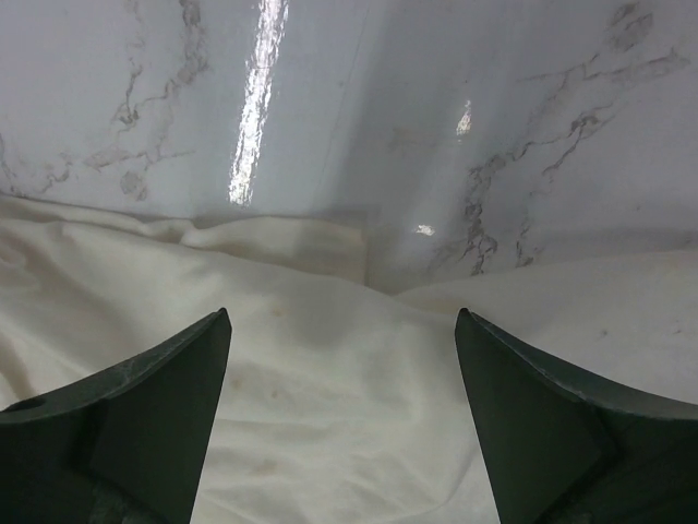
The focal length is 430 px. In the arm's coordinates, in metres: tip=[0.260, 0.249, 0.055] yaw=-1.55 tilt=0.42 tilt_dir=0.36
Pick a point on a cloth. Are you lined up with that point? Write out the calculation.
Cloth: at (343, 426)
Where the gripper would land: (357, 264)
Offset right in the image ~ -0.004 m
Offset up in the image ~ -0.073 m
Image right, in the arm's axes = (cos(yaw), sin(yaw)) = (cos(-1.55), sin(-1.55)) = (0.021, -1.000)
Image up, in the arm's axes = (-sin(yaw), cos(yaw)) = (1.000, 0.021)
Move = offset right * image right + offset up * image up = -0.004 * (0.021, -1.000) + (-0.073) * (1.000, 0.021) = (-0.073, 0.002) m
New position = tip + move = (0.260, 0.249) + (-0.073, 0.002) = (0.187, 0.251) m
Distance to move = sqrt((-0.073)**2 + 0.002**2) = 0.073 m
Lined up (within 0.02 m)? 0.073 >= 0.02, so no
